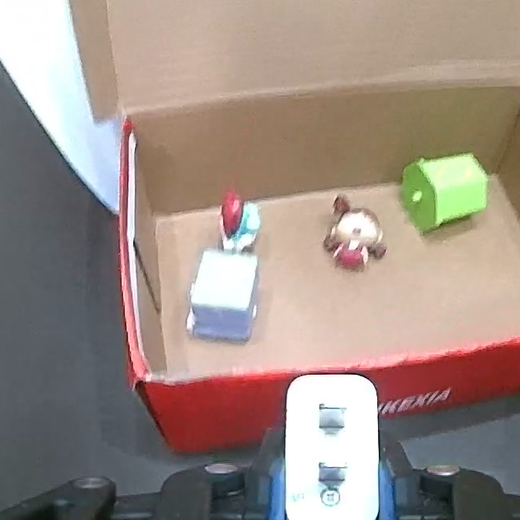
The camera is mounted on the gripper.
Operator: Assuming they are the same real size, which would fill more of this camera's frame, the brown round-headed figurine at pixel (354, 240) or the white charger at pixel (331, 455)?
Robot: the white charger
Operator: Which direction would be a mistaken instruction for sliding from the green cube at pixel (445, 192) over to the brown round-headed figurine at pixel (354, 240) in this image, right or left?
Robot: right
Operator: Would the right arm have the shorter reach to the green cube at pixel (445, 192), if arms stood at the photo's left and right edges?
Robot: yes
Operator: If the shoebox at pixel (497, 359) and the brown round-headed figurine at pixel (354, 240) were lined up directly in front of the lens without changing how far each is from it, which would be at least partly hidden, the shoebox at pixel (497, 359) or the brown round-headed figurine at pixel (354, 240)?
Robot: the brown round-headed figurine
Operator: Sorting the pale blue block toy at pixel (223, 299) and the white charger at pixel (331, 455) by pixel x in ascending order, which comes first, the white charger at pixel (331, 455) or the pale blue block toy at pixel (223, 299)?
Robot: the pale blue block toy
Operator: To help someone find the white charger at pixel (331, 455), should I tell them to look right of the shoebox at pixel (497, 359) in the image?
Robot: no
